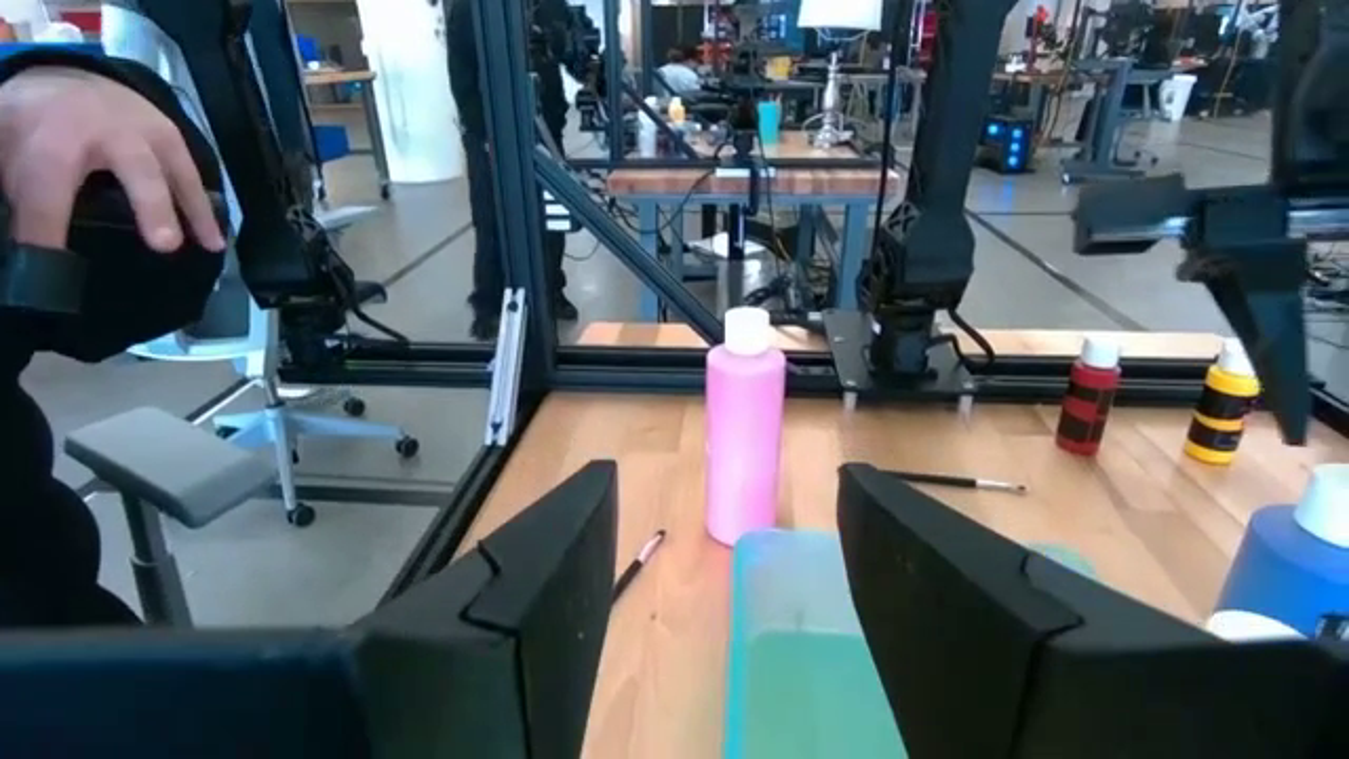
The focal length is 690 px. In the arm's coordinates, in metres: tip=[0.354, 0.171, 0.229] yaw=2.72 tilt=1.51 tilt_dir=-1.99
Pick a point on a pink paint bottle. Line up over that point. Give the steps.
Pink paint bottle: at (747, 365)
Going straight down, the gripper lands: below the picture
Gap right in the picture ≈ 0.029 m
Gap up in the picture ≈ 0.290 m
Picture right, in the arm's axes = (cos(yaw), sin(yaw)) = (cos(2.72), sin(2.72)) = (-0.912, 0.409)
Picture up, in the arm's axes = (-sin(yaw), cos(yaw)) = (-0.409, -0.912)
Move = gap right * picture right + gap up * picture up = 0.029 * (-0.912, 0.409) + 0.290 * (-0.409, -0.912) = (-0.145, -0.253) m
Goal = tip + move = (0.354, 0.171) + (-0.145, -0.253) = (0.209, -0.082) m
Length of the move = sqrt((-0.145)^2 + (-0.253)^2) = 0.292 m
Lined up before moving (within 0.02 m)? 0.292 >= 0.02, so no
